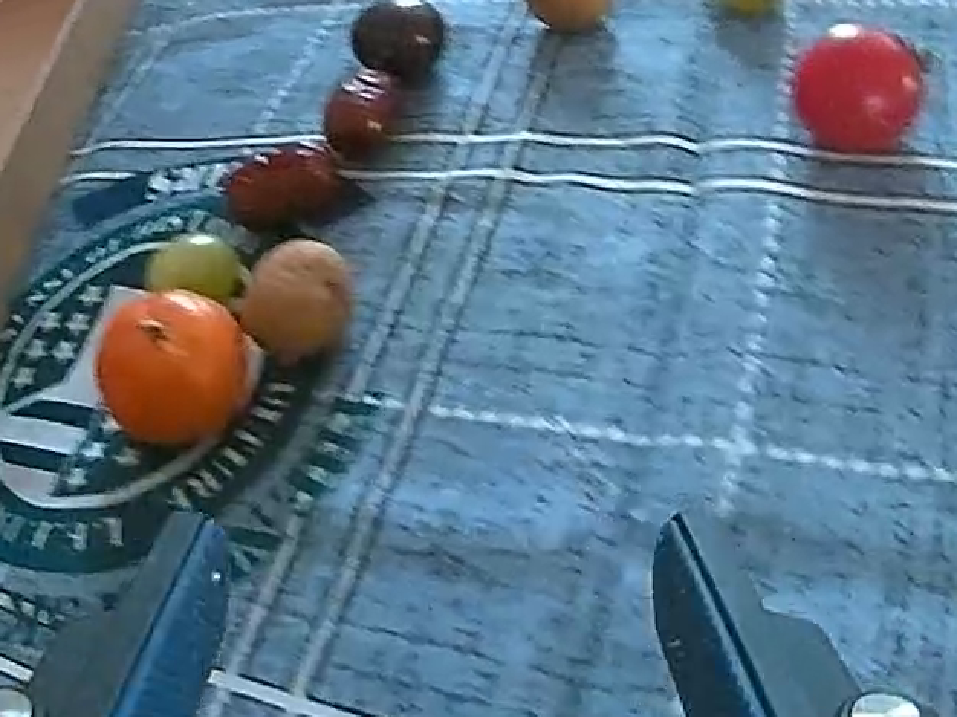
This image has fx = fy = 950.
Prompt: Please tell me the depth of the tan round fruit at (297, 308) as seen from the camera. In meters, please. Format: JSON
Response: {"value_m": 0.206}

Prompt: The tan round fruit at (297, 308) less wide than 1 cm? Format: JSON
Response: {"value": false}

